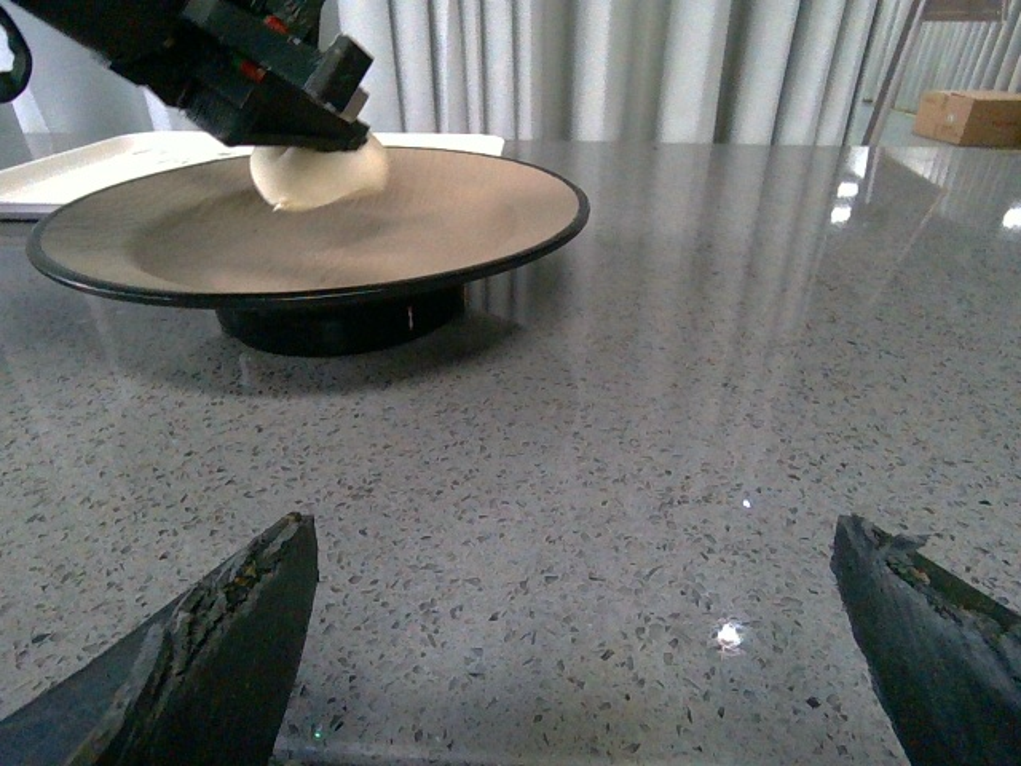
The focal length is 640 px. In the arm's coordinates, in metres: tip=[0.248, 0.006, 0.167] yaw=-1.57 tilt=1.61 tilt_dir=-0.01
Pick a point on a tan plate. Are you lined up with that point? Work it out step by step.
Tan plate: at (189, 235)
Spot straight below the gripper: (558, 732)
Error right in the image ≈ -0.156 m
Error up in the image ≈ 0.214 m
Image right, in the arm's axes = (cos(yaw), sin(yaw)) = (cos(-1.57), sin(-1.57)) = (0.001, -1.000)
Image up, in the arm's axes = (-sin(yaw), cos(yaw)) = (1.000, 0.001)
Move = error right · image right + error up · image up = -0.156 · (0.001, -1.000) + 0.214 · (1.000, 0.001) = (0.214, 0.156) m
Target = tip + move = (0.248, 0.006) + (0.214, 0.156) = (0.462, 0.162) m
Length of the move = √(0.214² + 0.156²) = 0.265 m
Lined up (within 0.02 m)? 0.265 ≥ 0.02, so no
